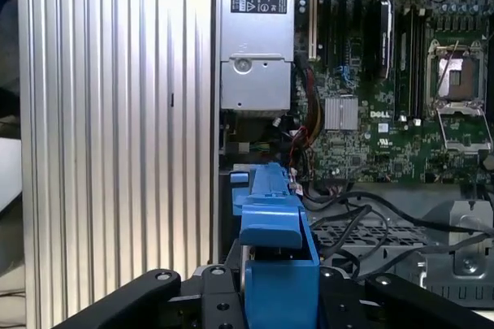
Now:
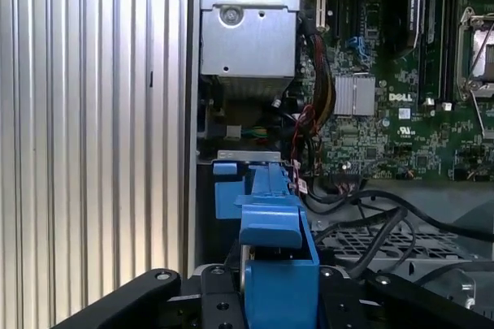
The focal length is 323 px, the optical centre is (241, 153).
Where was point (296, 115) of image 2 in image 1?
[293, 132]
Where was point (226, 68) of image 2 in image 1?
[239, 104]
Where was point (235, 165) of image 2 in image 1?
[246, 174]
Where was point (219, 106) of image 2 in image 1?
[233, 127]
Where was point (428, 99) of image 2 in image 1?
[402, 116]
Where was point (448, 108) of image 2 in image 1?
[418, 123]
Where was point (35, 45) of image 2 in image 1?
[75, 74]
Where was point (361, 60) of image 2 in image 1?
[347, 84]
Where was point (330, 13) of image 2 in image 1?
[320, 46]
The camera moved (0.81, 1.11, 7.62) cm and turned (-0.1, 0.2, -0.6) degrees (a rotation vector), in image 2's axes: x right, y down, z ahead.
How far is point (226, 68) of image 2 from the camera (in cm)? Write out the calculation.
Same point in image 1: (239, 104)
Lens distortion: small
Without the rotation = (239, 104) rotated by (0.1, -0.2, 0.6) degrees = (238, 103)
Shift in y = 103 - 68 = 35 px
Pixels from centre = 103 - 153 = -50 px
Depth = (focal length · move down - pixels from centre · move ahead) / shift = (323 · 1.11 - (-50) · 7.62) / 35 = (358.53 - (-381)) / 35 = 739.53 / 35 = 21.1 cm
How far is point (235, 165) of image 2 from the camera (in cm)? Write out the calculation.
Same point in image 1: (246, 174)
Lens distortion: small
Without the rotation = (246, 174) rotated by (0.1, -0.2, 0.6) degrees = (245, 173)
Shift in x = 245 - 235 = 10 px
Pixels from centre = 245 - 241 = 4 px
Depth = (focal length · move right - pixels from centre · move ahead) / shift = (323 · 0.81 - 4 · 7.62) / 10 = (261.63 - 30.48) / 10 = 231.15 / 10 = 23.1 cm
